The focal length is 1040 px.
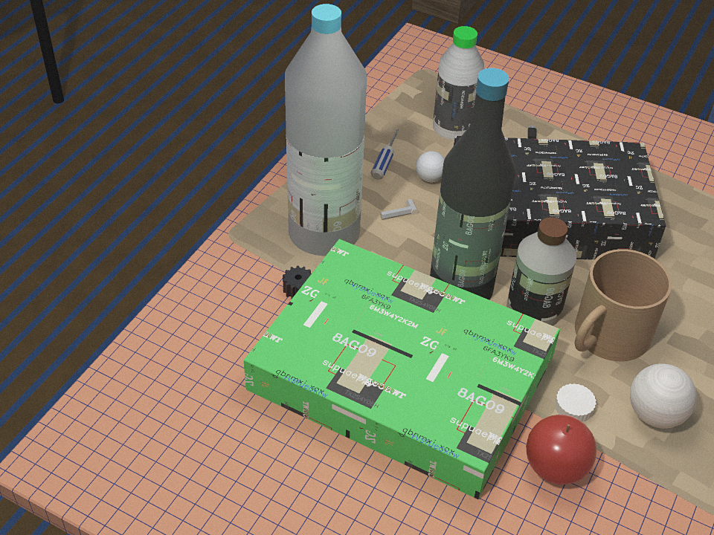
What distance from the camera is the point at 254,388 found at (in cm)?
109.4

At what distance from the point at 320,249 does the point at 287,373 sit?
22.3 cm

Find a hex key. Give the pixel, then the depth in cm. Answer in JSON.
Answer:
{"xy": [400, 211], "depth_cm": 129.0}

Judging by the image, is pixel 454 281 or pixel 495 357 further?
pixel 454 281

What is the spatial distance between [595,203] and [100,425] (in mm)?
619

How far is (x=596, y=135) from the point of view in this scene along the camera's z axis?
1.416 m

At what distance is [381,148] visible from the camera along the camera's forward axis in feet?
4.477

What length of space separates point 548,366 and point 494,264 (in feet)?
0.419

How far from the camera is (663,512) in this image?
1020 mm

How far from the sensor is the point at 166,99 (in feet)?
8.761

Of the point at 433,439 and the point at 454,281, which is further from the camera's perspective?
the point at 454,281

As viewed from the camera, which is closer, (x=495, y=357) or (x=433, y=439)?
(x=433, y=439)

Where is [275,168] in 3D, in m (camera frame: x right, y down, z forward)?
(-0.106, -0.130, 1.351)

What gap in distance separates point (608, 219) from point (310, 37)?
41.4 centimetres

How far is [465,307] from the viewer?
112.5 cm

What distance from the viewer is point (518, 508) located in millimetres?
1018

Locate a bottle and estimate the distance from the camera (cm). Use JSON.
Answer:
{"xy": [475, 195], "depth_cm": 106.0}

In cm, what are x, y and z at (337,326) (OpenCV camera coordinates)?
(-2.1, 6.3, 110.2)

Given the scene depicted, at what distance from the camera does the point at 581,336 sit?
1.096m
